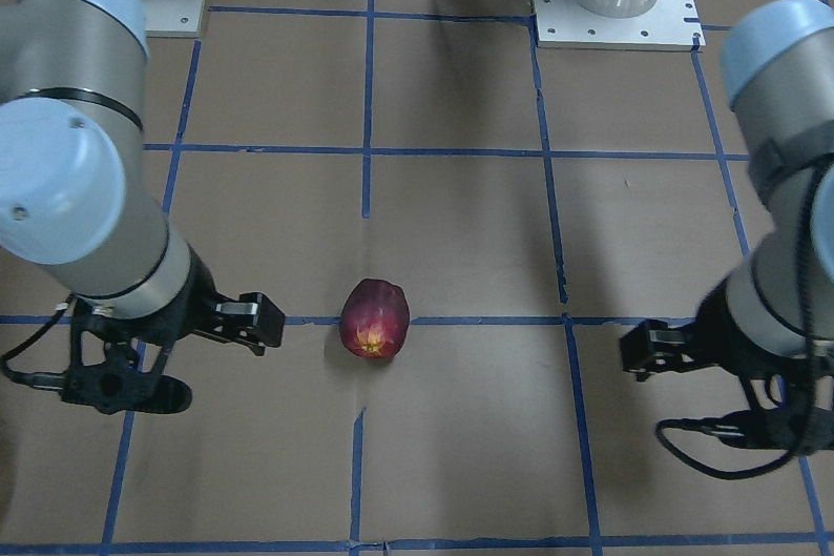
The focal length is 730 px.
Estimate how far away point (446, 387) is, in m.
0.819
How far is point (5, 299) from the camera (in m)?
0.840
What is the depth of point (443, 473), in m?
0.772
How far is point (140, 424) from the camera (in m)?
0.778
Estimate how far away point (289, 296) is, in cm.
86.3
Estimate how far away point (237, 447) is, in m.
0.776
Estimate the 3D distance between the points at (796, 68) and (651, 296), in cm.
49.4
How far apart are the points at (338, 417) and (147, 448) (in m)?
0.201
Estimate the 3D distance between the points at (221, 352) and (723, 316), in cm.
55.2
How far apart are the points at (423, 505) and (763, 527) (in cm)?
35.4
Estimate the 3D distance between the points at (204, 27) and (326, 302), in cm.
46.6
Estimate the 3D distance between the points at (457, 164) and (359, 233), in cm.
16.5
